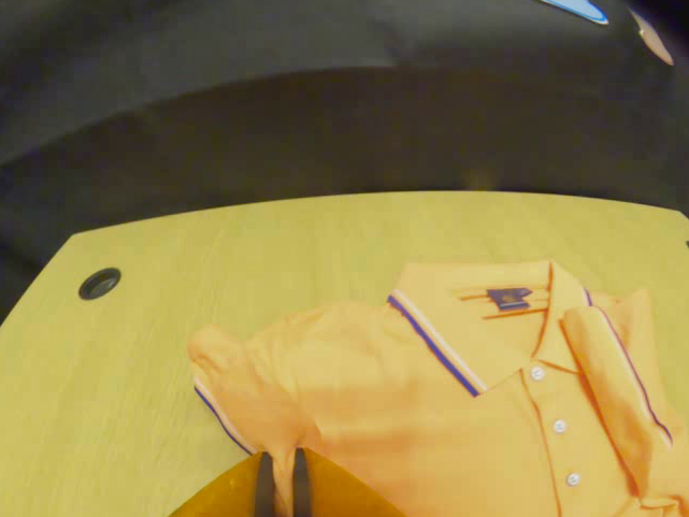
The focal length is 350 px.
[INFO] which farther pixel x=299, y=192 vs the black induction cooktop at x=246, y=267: not found
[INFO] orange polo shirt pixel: x=453, y=416
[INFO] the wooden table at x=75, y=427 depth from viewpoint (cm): 17.6
